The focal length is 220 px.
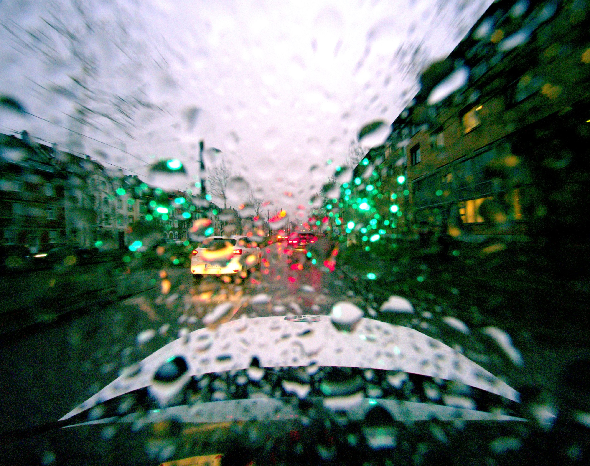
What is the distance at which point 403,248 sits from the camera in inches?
565

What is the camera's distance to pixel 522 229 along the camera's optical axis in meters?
13.1

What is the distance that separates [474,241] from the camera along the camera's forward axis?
16.1m

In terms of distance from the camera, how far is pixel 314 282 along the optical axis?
1133 cm

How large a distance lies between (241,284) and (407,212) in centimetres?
2514

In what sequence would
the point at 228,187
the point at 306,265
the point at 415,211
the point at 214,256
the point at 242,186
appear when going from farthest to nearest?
the point at 415,211 → the point at 242,186 → the point at 228,187 → the point at 306,265 → the point at 214,256

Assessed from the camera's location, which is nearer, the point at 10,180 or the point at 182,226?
the point at 10,180

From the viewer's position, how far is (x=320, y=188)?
30.8 meters

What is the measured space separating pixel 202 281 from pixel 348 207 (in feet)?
36.6

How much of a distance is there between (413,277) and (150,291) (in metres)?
7.18

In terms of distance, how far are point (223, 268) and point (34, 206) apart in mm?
43229

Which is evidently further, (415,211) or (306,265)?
(415,211)

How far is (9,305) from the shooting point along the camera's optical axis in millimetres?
3850

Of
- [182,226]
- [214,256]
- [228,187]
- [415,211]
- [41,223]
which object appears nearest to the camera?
[214,256]

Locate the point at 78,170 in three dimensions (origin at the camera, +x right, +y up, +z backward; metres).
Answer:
(-5.75, 1.57, -5.75)

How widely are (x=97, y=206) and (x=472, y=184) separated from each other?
2191 inches

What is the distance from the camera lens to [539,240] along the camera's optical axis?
12864mm

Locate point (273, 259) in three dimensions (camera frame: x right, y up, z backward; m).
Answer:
(-1.36, -1.47, -11.62)

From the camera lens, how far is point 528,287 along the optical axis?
15.1 feet

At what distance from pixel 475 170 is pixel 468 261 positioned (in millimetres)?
13423

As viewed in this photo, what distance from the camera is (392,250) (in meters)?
14.0

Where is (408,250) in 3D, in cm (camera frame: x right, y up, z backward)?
(662, -111, -1344)
